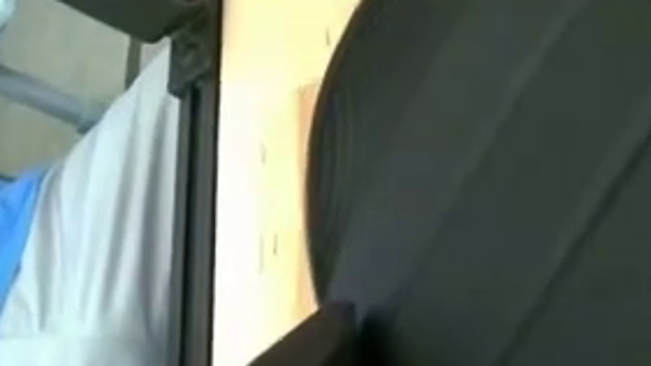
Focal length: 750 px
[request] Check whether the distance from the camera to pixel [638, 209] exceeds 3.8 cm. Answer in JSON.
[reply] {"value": true}
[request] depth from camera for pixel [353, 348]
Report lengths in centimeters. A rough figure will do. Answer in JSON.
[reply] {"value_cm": 9}
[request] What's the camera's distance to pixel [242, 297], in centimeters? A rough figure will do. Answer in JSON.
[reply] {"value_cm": 21}
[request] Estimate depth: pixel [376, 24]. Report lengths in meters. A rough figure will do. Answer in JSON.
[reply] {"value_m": 0.15}
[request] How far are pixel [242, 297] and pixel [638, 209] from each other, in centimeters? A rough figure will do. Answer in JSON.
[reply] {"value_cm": 16}
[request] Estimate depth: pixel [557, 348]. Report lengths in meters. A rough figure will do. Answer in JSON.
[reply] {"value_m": 0.07}
